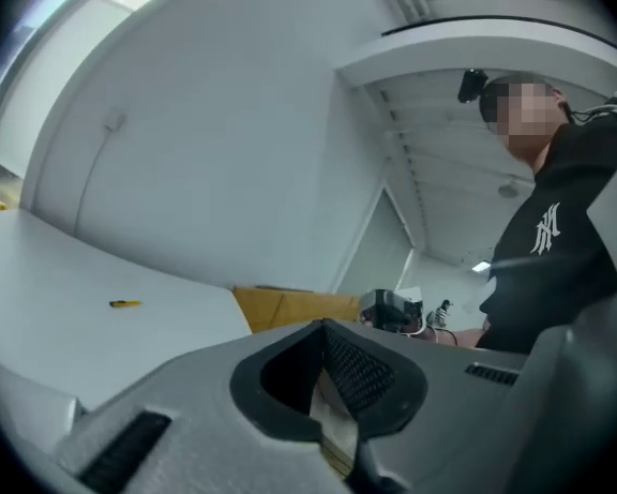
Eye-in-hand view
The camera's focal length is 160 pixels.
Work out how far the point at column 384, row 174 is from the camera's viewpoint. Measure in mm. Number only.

1708

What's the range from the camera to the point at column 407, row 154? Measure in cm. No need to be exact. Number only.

164

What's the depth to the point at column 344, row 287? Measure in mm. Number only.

2303

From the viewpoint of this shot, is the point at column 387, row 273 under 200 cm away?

No.

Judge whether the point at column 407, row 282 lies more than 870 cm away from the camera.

No.

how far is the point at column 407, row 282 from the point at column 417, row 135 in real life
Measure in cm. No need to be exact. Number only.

477

